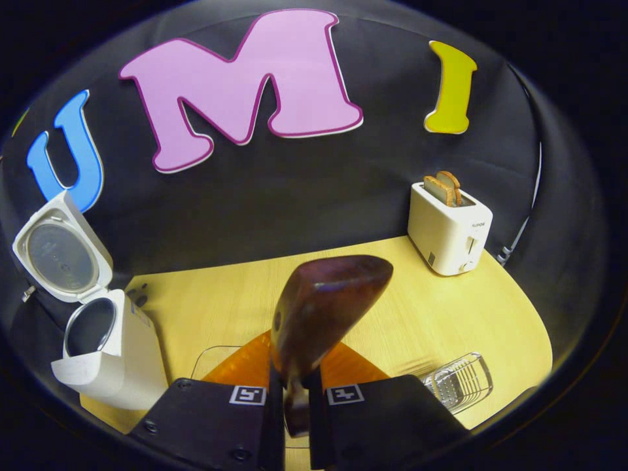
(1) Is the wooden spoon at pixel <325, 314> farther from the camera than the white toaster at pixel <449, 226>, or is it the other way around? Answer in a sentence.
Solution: For the wooden spoon at pixel <325, 314> versus the white toaster at pixel <449, 226>, the deeper object is the white toaster.
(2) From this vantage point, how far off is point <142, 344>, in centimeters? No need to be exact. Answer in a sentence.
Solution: Point <142, 344> lies at roughly 23 cm from the camera.
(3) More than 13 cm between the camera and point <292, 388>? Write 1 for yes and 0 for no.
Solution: 0
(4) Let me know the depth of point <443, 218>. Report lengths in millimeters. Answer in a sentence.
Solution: From the lens, point <443, 218> is about 362 mm away.
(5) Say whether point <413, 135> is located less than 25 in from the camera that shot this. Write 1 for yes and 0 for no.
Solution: 1
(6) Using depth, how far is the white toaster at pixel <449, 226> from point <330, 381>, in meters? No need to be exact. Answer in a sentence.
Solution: Between the white toaster at pixel <449, 226> and point <330, 381>, the distance is 0.39 m.
